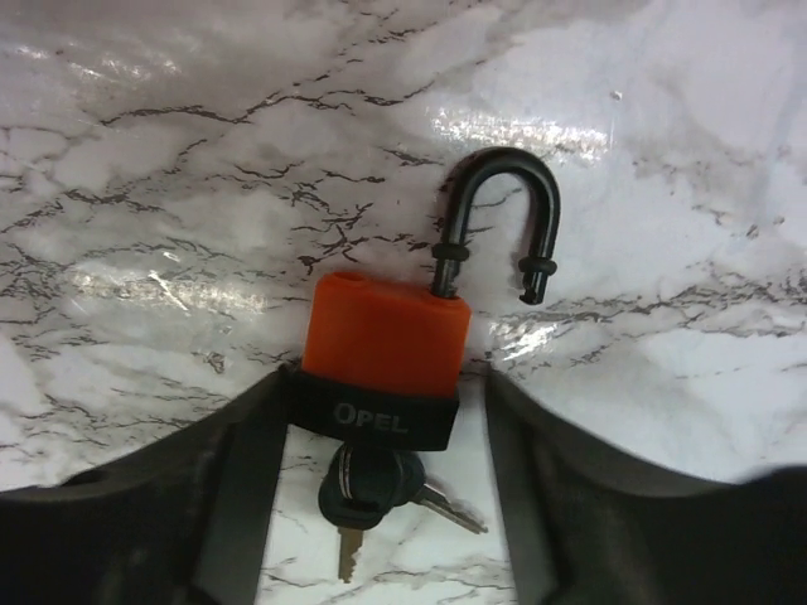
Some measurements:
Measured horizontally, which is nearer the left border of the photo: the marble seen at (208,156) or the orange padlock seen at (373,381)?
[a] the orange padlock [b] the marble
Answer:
[b]
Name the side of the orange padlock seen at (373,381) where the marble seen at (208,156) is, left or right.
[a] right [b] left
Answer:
[b]
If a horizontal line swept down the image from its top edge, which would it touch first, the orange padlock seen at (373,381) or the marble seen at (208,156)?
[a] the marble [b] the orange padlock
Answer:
[a]
